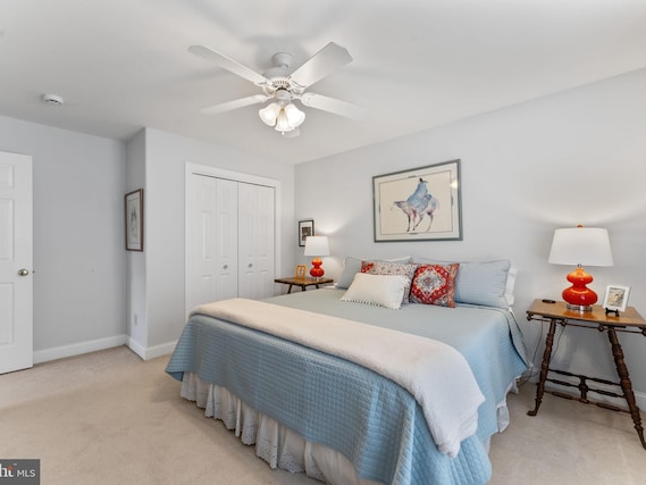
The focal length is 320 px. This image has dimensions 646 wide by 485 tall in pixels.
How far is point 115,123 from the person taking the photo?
3129mm

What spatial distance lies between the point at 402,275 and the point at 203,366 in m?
1.69

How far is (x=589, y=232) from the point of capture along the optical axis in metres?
2.09

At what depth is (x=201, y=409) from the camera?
7.41ft

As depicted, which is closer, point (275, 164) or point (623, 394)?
point (623, 394)

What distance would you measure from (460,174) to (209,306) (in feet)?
8.29

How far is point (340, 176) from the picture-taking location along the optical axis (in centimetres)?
410

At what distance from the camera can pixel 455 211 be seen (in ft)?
10.1

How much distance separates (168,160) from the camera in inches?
134

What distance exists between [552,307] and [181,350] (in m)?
2.73

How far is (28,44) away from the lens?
1899 millimetres

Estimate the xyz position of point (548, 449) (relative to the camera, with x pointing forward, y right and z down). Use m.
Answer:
(1.81, 1.29, 1.18)

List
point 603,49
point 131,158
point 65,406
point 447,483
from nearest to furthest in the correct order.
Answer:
point 447,483 < point 603,49 < point 65,406 < point 131,158

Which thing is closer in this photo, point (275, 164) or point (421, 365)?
point (421, 365)

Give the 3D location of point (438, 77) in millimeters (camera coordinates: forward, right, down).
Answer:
(2270, 828, -1177)

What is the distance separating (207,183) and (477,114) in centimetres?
292

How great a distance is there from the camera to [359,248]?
3902 millimetres

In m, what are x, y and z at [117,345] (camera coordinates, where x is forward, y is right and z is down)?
(3.66, -2.35, 1.18)

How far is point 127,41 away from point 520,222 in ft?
10.2

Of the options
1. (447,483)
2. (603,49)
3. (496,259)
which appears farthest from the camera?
(496,259)

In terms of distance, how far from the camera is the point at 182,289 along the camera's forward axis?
3490mm

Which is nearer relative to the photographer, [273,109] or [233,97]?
[273,109]

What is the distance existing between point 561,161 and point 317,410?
8.48 feet
